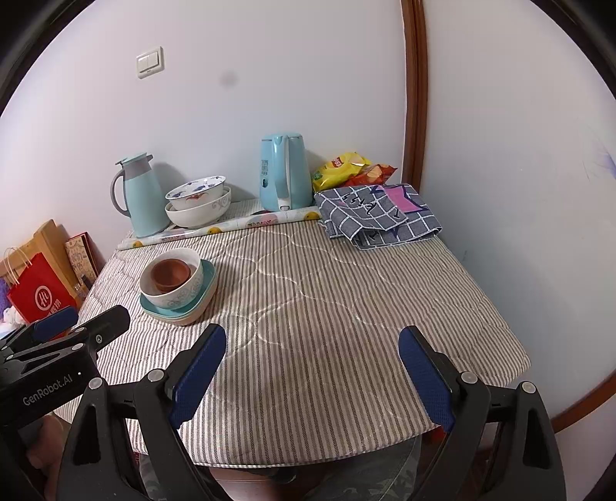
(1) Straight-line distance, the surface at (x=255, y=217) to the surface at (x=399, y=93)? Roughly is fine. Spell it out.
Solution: six hundred ten millimetres
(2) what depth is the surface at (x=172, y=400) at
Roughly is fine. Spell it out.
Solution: sixty-two millimetres
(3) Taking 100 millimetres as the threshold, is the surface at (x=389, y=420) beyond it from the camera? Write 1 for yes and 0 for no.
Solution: 1
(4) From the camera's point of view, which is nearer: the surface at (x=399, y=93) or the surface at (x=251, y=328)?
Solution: the surface at (x=251, y=328)
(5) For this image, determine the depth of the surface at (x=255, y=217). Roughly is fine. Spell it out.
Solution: five hundred sixty-four millimetres
